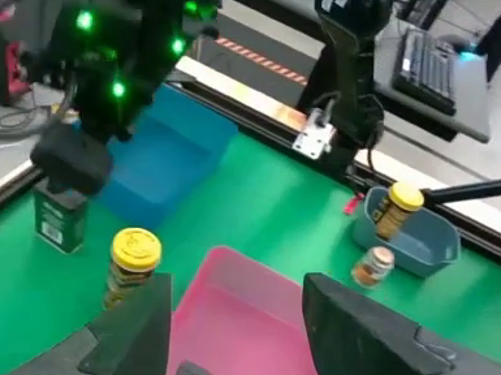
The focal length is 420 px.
- end effector tip to the red tray at (x=255, y=323) distance (cm): 43.6
- viewer distance to the yellow-capped jar at (x=132, y=264) (cm): 41.2
- the yellow-capped jar at (x=132, y=264) L-R distance from jaws (cm; use signs: + is right): -7.8
